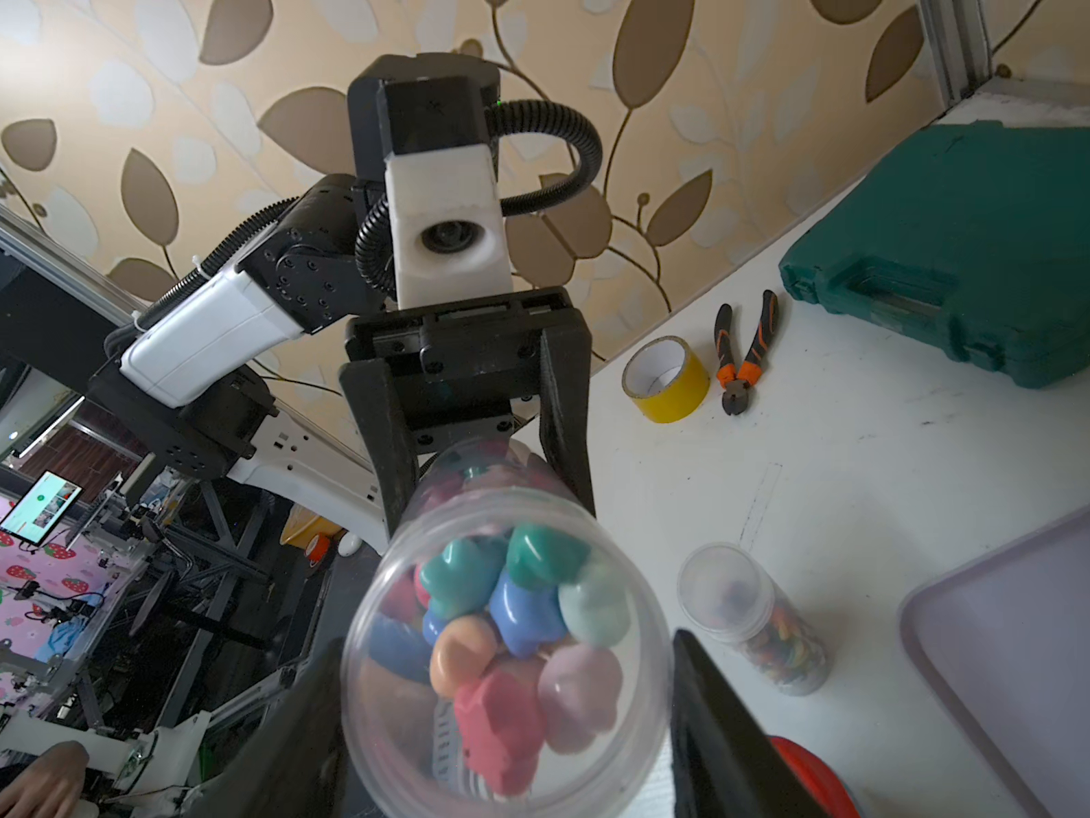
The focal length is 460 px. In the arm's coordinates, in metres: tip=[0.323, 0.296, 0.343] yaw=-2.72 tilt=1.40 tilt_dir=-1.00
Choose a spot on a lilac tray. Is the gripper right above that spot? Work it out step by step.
Lilac tray: pixel (1023, 630)
Spot straight below the gripper: (495, 666)
Error right in the picture: about 0.123 m
Error up in the picture: about 0.092 m
Picture right, in the arm's axes = (cos(yaw), sin(yaw)) = (cos(-2.72), sin(-2.72)) = (-0.912, -0.409)
Picture up, in the arm's axes = (-sin(yaw), cos(yaw)) = (0.409, -0.912)
Move = error right * picture right + error up * picture up = 0.123 * (-0.912, -0.409) + 0.092 * (0.409, -0.912) = (-0.075, -0.134) m
New position = tip + move = (0.323, 0.296) + (-0.075, -0.134) = (0.248, 0.162) m
Length of the move = sqrt((-0.075)^2 + (-0.134)^2) = 0.154 m
Lined up (within 0.02 m)? 0.154 >= 0.02, so no
